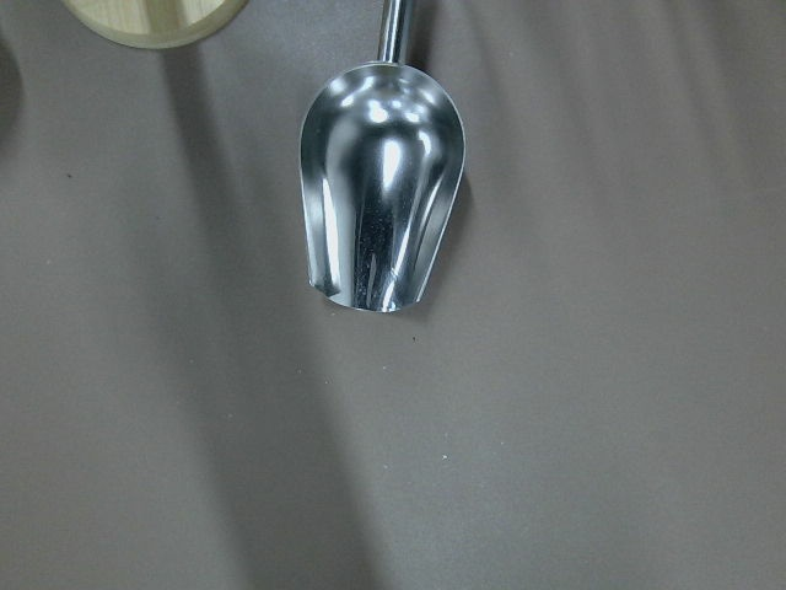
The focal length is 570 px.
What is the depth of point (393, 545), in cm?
36.9
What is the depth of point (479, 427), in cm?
36.7
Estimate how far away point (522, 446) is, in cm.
36.6
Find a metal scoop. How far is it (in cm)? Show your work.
Location: (383, 132)
Endpoints: (382, 23), (382, 311)
Size in the image = 311 - 23 = 288 px
True size ~ 17.4 cm
Distance from the camera = focal length * true size / size in the image = 570 * 17.4 / 288 = 34.4 cm
